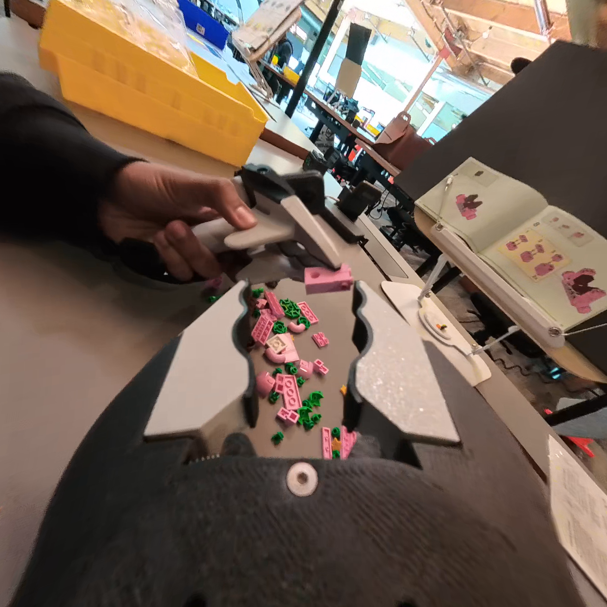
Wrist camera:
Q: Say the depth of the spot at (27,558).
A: 10.7 centimetres
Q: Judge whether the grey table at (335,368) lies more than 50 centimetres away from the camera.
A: no
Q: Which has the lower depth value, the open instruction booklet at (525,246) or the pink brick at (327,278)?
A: the pink brick
